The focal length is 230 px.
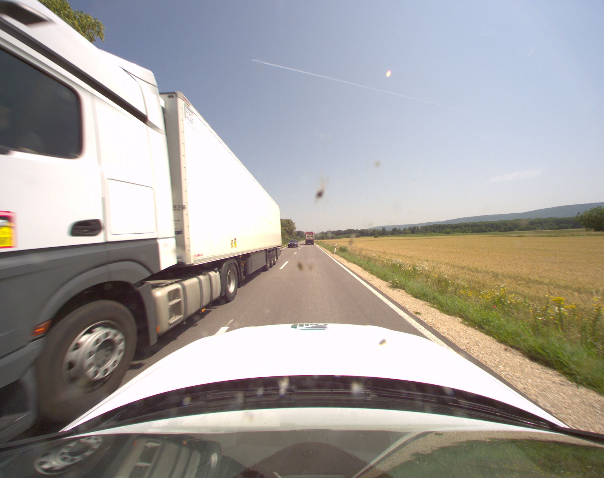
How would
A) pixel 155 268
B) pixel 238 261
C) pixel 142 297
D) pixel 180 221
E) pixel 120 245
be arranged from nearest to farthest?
pixel 120 245 → pixel 142 297 → pixel 155 268 → pixel 180 221 → pixel 238 261

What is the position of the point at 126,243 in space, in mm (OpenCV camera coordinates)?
(-2039, 66, 2570)

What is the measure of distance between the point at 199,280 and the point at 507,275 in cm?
1088

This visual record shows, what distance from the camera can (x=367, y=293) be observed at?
6.18 meters

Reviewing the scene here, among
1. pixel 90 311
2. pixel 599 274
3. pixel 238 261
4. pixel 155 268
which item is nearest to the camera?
pixel 90 311

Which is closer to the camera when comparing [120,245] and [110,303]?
[110,303]

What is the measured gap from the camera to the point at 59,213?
2013 mm

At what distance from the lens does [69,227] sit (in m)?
2.04

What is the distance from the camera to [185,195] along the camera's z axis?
12.7 ft

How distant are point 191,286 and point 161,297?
849 millimetres

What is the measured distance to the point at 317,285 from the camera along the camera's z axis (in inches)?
301

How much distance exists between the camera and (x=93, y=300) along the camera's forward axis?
2119 millimetres

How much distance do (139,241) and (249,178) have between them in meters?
5.88

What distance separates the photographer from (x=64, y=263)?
6.83 feet

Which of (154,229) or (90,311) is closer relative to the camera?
(90,311)

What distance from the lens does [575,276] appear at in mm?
7553

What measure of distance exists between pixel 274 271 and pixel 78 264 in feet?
29.5

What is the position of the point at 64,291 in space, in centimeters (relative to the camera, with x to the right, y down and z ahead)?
(-223, 49, 208)

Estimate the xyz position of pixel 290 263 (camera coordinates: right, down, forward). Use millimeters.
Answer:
(-1019, 1632, 14504)

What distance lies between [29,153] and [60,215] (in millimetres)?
771

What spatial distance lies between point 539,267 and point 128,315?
14.1m

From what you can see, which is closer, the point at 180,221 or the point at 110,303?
the point at 110,303

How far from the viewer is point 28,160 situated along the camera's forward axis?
2.22 meters
